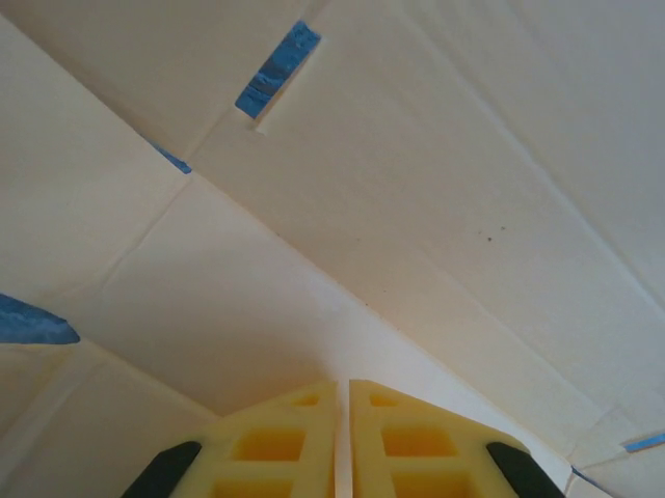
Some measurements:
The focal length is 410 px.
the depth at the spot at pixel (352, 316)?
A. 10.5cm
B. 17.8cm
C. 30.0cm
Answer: A
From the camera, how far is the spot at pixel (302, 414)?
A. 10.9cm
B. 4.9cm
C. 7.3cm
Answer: C
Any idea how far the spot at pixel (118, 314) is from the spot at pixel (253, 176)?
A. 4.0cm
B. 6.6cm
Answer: A
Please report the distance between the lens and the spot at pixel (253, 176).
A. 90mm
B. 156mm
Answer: A
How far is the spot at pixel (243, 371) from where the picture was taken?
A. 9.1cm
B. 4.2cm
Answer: A
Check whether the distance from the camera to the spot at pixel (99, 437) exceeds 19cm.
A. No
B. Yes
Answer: A
